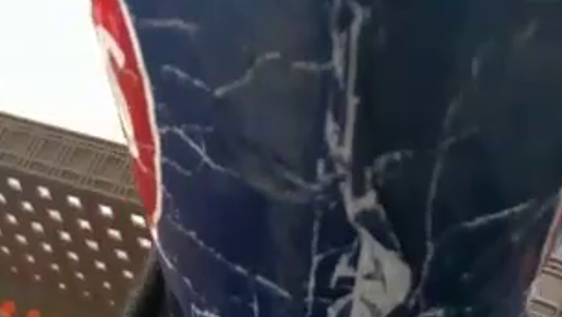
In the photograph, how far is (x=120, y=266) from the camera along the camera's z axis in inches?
8.20

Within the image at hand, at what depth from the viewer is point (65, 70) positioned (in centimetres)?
137.2

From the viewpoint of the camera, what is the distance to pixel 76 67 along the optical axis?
4.554ft

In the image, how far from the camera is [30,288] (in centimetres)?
23.9

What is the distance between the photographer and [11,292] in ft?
0.78

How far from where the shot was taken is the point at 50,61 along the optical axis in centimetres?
138.1

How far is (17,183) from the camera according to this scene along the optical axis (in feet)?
0.65

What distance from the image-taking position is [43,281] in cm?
23.4

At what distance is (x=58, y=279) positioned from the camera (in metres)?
0.23
